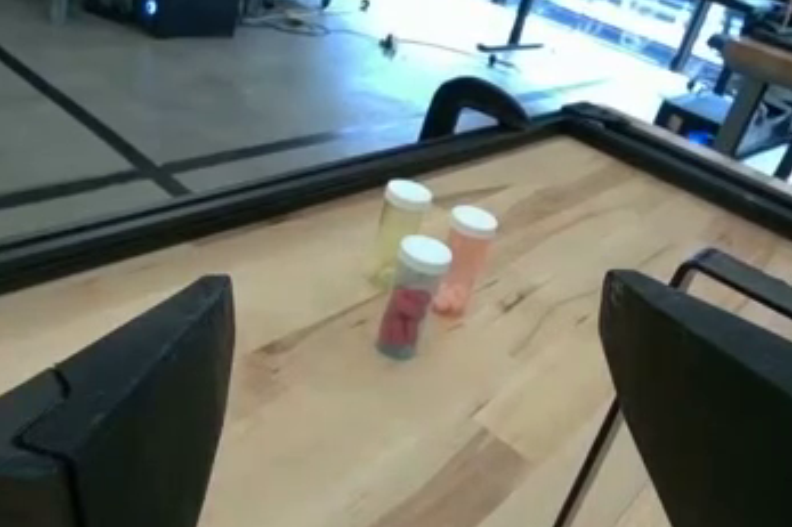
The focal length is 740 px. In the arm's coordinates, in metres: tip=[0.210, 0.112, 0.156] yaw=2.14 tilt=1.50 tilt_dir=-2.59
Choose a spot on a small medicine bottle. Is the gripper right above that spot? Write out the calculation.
Small medicine bottle: pixel (471, 220)
Spot straight below the gripper: below the image
Offset right in the image ≈ 0.089 m
Offset up in the image ≈ 0.284 m
Image right, in the arm's axes = (cos(yaw), sin(yaw)) = (cos(2.14), sin(2.14)) = (-0.539, 0.842)
Image up, in the arm's axes = (-sin(yaw), cos(yaw)) = (-0.842, -0.539)
Move = offset right × image right + offset up × image up = 0.089 × (-0.539, 0.842) + 0.284 × (-0.842, -0.539) = (-0.287, -0.078) m
Target = tip + move = (0.210, 0.112) + (-0.287, -0.078) = (-0.077, 0.034) m
Length of the move = √((-0.287)² + (-0.078)²) = 0.297 m
Lined up (within 0.02 m)? 0.297 ≥ 0.02, so no
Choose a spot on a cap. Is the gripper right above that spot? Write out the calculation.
Cap: pixel (425, 254)
Spot straight below the gripper: below the image
Offset right in the image ≈ 0.056 m
Offset up in the image ≈ 0.227 m
Image right, in the arm's axes = (cos(yaw), sin(yaw)) = (cos(2.14), sin(2.14)) = (-0.539, 0.842)
Image up, in the arm's axes = (-sin(yaw), cos(yaw)) = (-0.842, -0.539)
Move = offset right × image right + offset up × image up = 0.056 × (-0.539, 0.842) + 0.227 × (-0.842, -0.539) = (-0.221, -0.075) m
Target = tip + move = (0.210, 0.112) + (-0.221, -0.075) = (-0.011, 0.037) m
Length of the move = √((-0.221)² + (-0.075)²) = 0.233 m
Lined up (within 0.02 m)? 0.233 ≥ 0.02, so no
